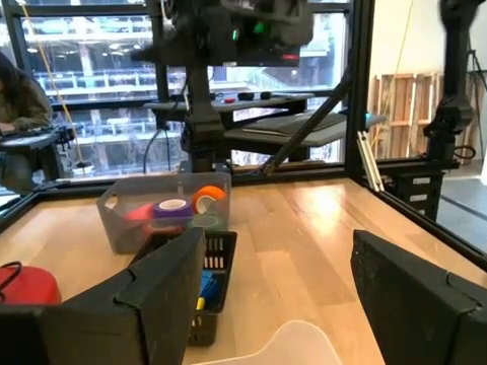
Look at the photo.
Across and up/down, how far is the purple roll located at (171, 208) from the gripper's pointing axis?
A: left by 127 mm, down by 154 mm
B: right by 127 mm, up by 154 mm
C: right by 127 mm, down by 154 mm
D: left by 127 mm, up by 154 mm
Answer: A
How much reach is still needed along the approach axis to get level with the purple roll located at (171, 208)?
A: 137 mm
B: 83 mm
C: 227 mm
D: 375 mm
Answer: D
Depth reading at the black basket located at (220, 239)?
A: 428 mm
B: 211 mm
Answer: A
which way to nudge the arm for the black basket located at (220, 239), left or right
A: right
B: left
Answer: B
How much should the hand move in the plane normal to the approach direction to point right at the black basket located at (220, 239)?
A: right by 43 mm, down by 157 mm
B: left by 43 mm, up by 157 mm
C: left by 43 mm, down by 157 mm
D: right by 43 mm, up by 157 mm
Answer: C
